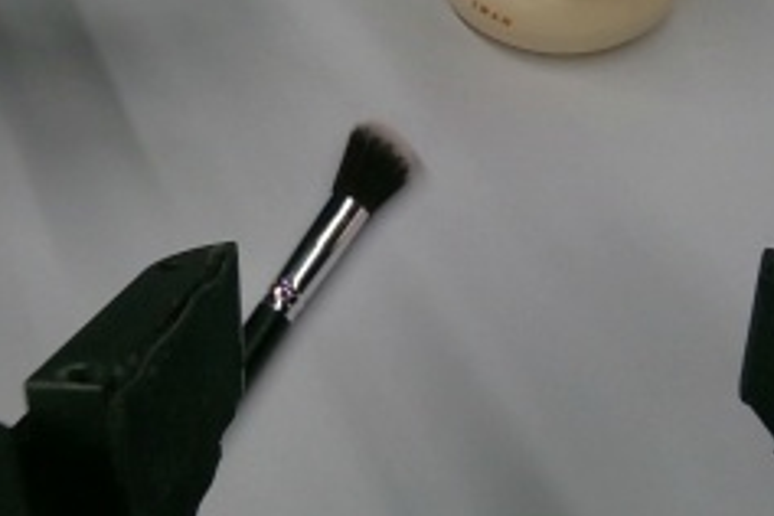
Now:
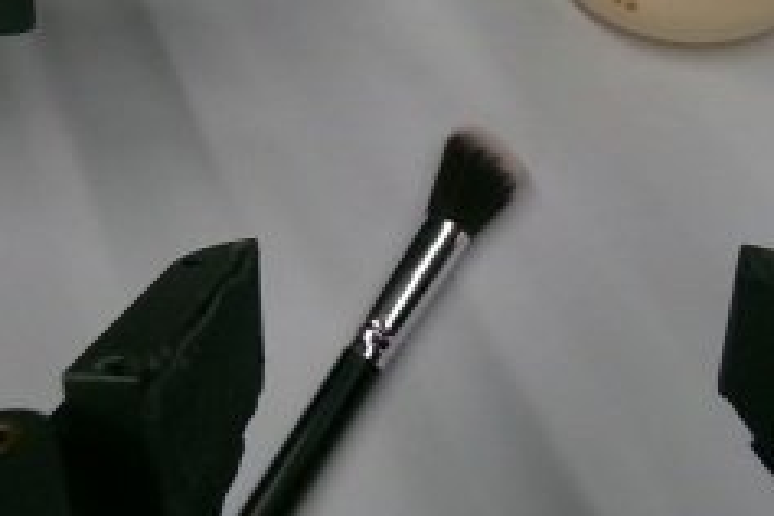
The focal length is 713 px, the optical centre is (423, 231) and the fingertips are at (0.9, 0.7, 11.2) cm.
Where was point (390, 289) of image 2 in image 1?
[298, 254]
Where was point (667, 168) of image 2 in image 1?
[544, 155]
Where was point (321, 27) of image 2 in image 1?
[244, 47]
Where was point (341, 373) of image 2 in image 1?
[253, 325]
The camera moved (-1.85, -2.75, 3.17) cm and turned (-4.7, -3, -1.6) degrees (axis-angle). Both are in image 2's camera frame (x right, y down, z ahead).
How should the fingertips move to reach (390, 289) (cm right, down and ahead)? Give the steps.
In image 1: (298, 254)
Lens distortion: small
With the camera's turn undone = (298, 254) rotated by (4.7, 3, 1.6) degrees = (336, 193)
Parallax in y = 193 − 289 = -96 px
Pixels from centre = 193 − 231 = -38 px
Depth = (focal length × move down − pixels from centre × move ahead) ÷ parallax = (713 × (-2.75) − (-38) × 3.17) ÷ (-96) = (-1960.75 − (-120.46)) ÷ (-96) = -1840.29 ÷ (-96) = 19.2 cm
Right of the camera = (x − centre x) × depth ÷ focal length = (390 − 423) × 19.2 ÷ 713 = -0.9 cm
Down from the camera = (y − centre y) × depth ÷ focal length = (289 − 231) × 19.2 ÷ 713 = 1.6 cm
Offset = (right, down, depth) − fingertips = (-0.9, 1.6, 19.2) − (0.9, 0.7, 11.2) = (-1.8, 0.9, 8.0) cm
Between the fingers? no
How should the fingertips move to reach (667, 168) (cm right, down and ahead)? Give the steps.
In image 1: (544, 155)
Lens distortion: small
With the camera's turn undone = (544, 155) rotated by (4.7, 3, 1.6) degrees = (587, 98)
Parallax in x = 587 − 667 = -80 px
Pixels from centre = 587 − 423 = 164 px
Depth = (focal length × move right − pixels from centre × move ahead) ÷ parallax = (713 × (-1.85) − 164 × 3.17) ÷ (-80) = (-1319.05 − 519.88) ÷ (-80) = -1838.93 ÷ (-80) = 23.0 cm
Right of the camera = (x − centre x) × depth ÷ focal length = (667 − 423) × 23.0 ÷ 713 = 7.9 cm
Down from the camera = (y − centre y) × depth ÷ focal length = (168 − 231) × 23.0 ÷ 713 = -2.0 cm
Offset = (right, down, depth) − fingertips = (7.9, -2.0, 23.0) − (0.9, 0.7, 11.2) = (7.0, -2.7, 11.8) cm
Between the fingers? no
